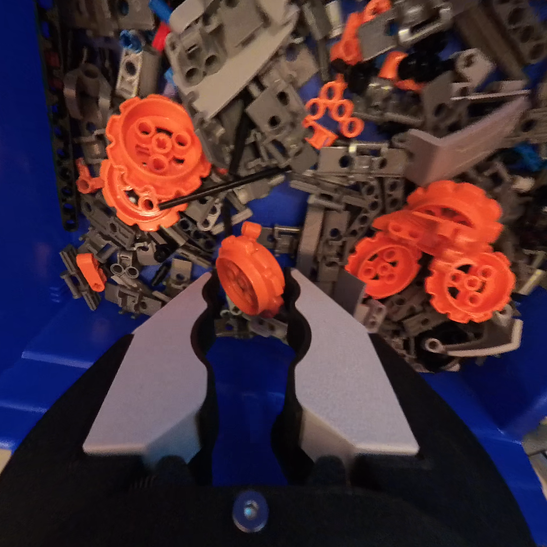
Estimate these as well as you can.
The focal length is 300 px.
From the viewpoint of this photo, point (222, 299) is 17 centimetres away.
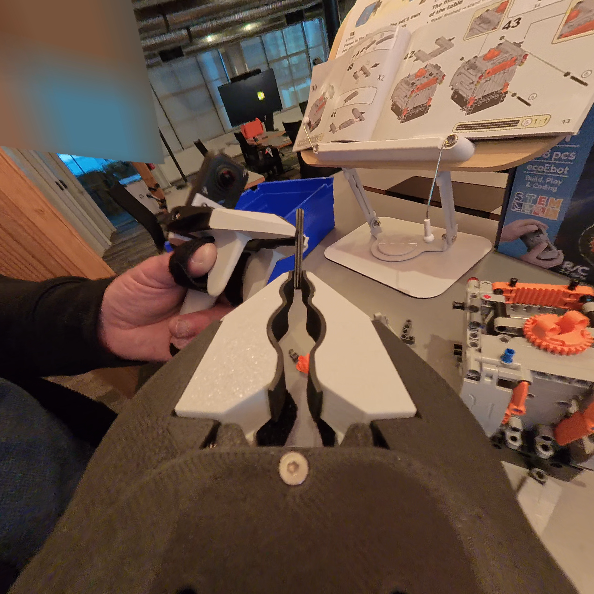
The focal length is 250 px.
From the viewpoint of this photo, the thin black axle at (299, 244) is 14 centimetres away.
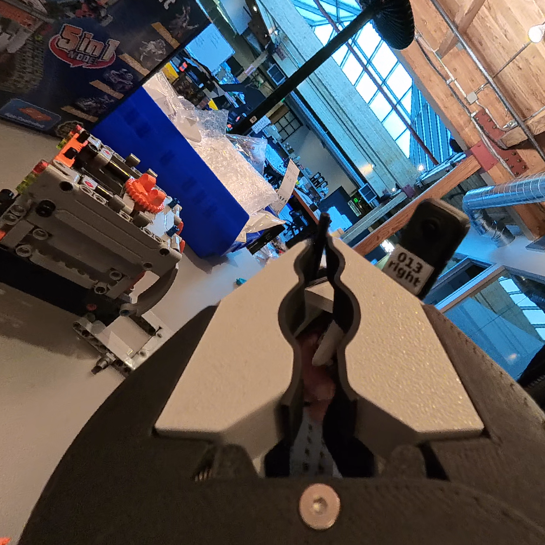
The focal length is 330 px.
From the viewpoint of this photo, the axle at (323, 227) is 13 centimetres away.
